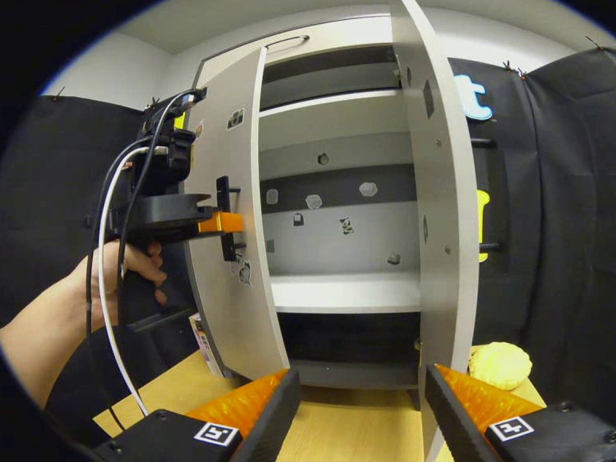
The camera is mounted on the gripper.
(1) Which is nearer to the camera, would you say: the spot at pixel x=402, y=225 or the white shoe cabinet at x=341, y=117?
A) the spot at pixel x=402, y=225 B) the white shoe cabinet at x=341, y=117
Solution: B
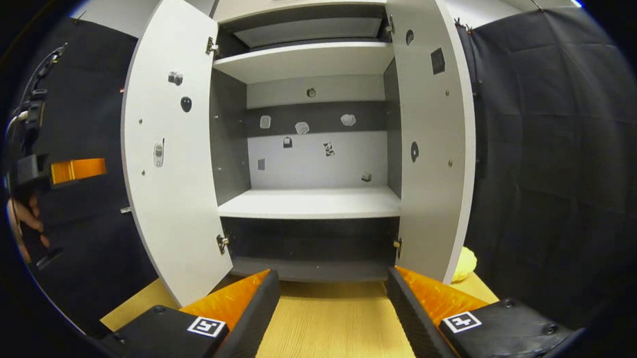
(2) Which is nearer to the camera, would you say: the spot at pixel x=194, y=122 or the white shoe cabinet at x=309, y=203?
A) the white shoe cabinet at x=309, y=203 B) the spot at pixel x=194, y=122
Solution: B
